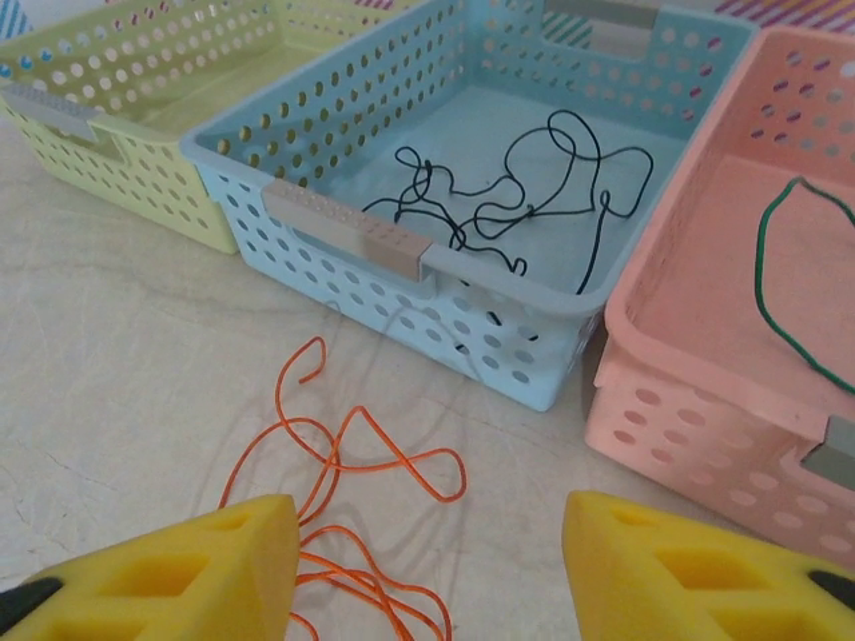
[INFO] hand-frame displacement to the yellow basket seen at (104, 87): left: 246 mm / up: 58 mm / forward: 368 mm
[INFO] Euclidean distance to the pink basket seen at (708, 406) from fingertips: 109 mm
[INFO] Wrist camera up/down from the gripper's centerline toward the blue basket seen at (456, 76): up
